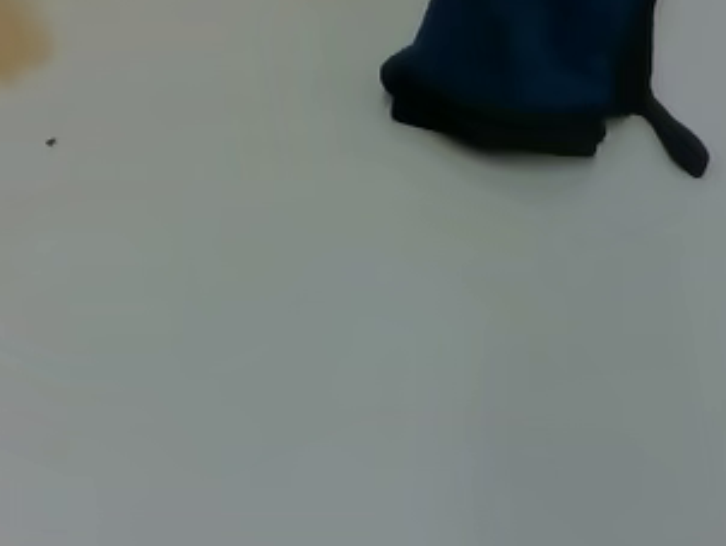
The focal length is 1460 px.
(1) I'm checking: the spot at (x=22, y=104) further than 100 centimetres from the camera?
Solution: No
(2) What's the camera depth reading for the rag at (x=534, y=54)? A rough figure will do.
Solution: 61 centimetres
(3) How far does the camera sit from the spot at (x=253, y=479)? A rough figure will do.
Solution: 51 centimetres
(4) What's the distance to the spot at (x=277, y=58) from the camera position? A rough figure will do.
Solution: 62 centimetres
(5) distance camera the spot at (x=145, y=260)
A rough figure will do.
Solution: 57 centimetres
